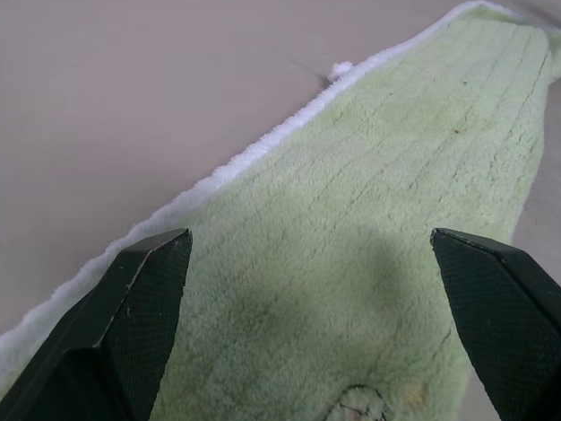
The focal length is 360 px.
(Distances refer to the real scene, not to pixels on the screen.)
[request] How far are pixel <288, 51> and pixel <325, 209> from each other?
[reply] About 11.9 cm.
[request] Please report the distance between the lens and pixel <325, 209>.
[reply] About 12.8 cm.
[request] How much extra distance from the camera does pixel <166, 133> have compared with pixel <278, 228>?
[reply] About 2.6 cm.
